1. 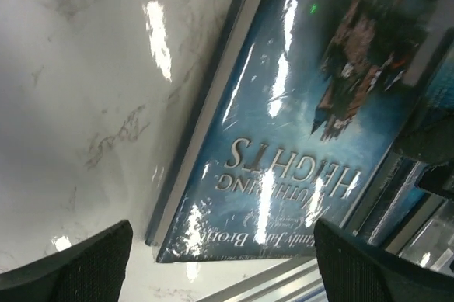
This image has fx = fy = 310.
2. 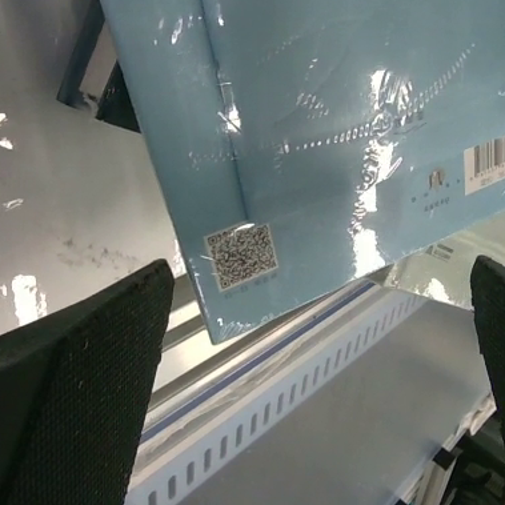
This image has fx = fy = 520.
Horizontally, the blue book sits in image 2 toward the right.
